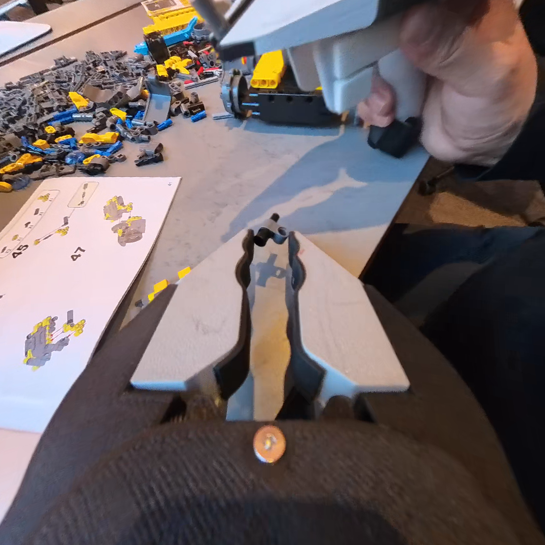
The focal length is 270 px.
Guess how far the point at x=529, y=348 is from the lens.
5.1 in

Let me know the depth of the point at x=449, y=263.
10.8 in

What depth does the camera see the point at x=224, y=9 at?
4.0 in

